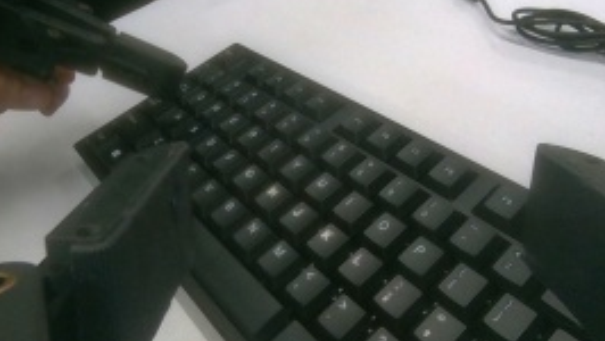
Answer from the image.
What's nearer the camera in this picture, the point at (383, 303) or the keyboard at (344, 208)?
point at (383, 303)

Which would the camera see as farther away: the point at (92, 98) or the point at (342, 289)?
point at (92, 98)

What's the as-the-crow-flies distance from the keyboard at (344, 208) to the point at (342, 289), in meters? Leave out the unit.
0.036

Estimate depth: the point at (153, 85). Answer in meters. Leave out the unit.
0.254

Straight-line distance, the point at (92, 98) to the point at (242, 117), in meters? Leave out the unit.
0.149

